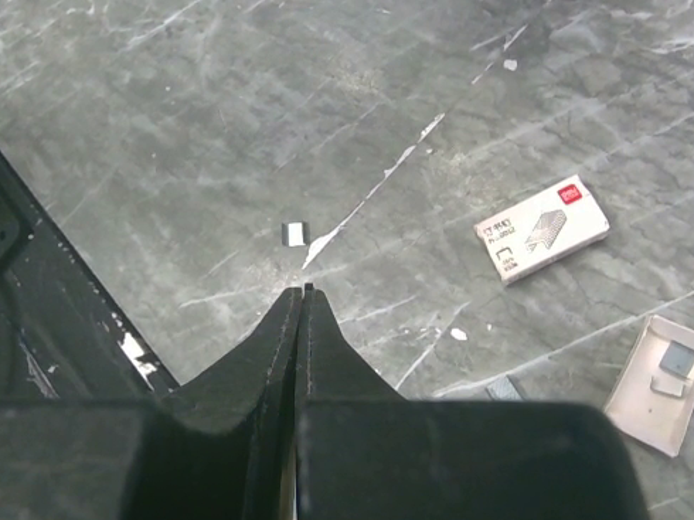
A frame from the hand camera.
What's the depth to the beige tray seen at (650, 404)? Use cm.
24.6 centimeters, roughly.
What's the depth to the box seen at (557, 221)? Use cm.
25.5 centimeters, roughly.
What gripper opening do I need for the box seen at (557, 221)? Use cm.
That'd be about 3.1 centimeters.
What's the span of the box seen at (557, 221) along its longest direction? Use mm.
53 millimeters.
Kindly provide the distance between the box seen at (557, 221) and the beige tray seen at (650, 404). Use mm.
Just about 91 millimeters.
